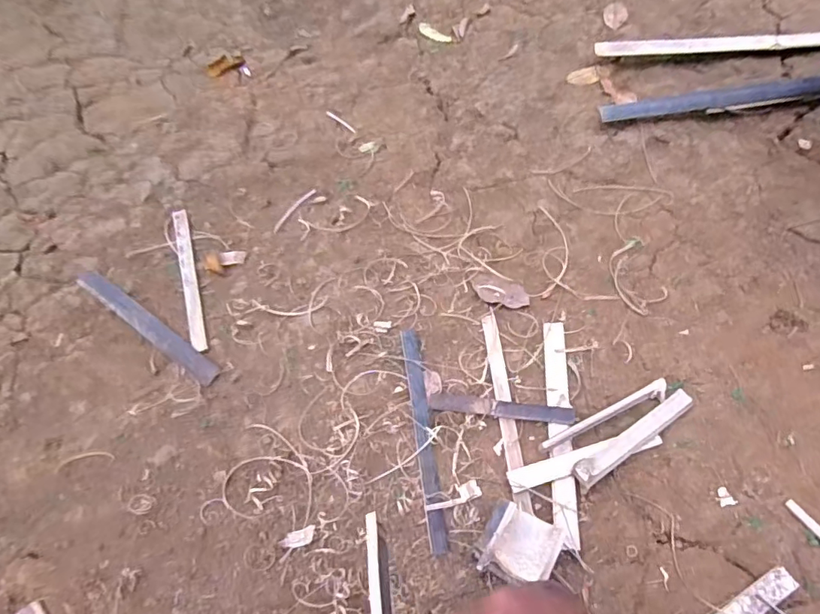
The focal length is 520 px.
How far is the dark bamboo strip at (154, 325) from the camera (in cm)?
84.1
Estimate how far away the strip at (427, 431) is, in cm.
74.1
